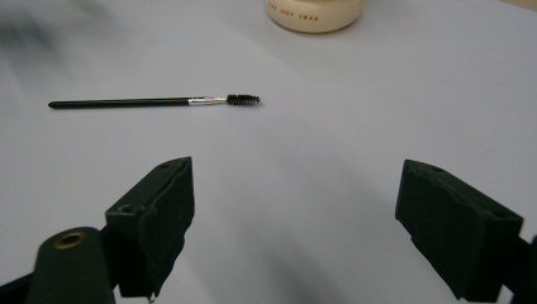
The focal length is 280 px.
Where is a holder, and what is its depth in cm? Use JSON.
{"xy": [314, 14], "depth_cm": 24.6}
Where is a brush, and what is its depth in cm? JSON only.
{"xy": [152, 100], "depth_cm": 22.0}
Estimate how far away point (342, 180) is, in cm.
17.3
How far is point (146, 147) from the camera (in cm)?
19.7
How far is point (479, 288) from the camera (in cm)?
6.7
